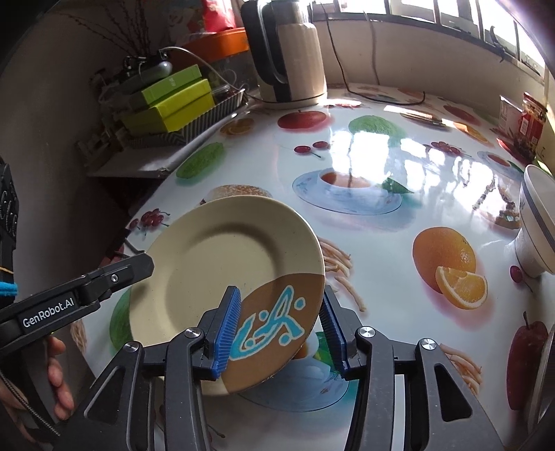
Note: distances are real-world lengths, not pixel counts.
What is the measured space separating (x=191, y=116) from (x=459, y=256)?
51.6cm

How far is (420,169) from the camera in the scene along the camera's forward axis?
195 mm

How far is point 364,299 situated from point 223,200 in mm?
130

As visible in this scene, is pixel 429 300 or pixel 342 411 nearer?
pixel 342 411

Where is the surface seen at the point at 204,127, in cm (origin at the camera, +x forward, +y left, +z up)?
(39.0, 15.3, 22.7)

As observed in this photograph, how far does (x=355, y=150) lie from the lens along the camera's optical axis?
0.235 m

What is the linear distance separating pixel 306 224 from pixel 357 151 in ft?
0.530

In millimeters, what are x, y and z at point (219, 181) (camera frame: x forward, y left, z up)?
(252, 72, 67)

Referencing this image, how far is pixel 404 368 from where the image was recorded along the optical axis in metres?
0.061

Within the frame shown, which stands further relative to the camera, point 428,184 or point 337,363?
point 428,184

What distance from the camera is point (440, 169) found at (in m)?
0.189

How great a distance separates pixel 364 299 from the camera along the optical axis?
0.133 meters

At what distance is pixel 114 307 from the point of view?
0.564 feet

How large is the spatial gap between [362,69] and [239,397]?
27.59 inches

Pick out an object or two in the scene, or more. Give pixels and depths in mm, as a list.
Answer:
- cream plate [222, 277]: 139 mm

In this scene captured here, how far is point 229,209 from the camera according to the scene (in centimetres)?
16.3

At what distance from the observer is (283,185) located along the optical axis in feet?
0.722

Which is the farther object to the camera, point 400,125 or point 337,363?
point 400,125
